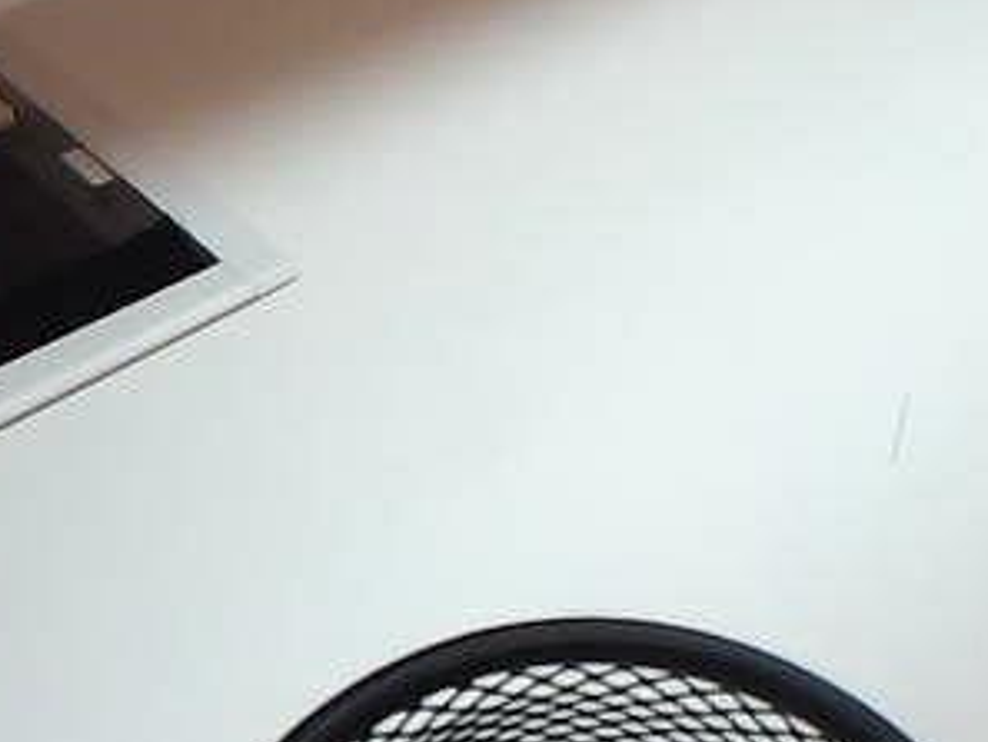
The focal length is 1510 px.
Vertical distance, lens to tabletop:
238 mm
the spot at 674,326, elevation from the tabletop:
0 mm
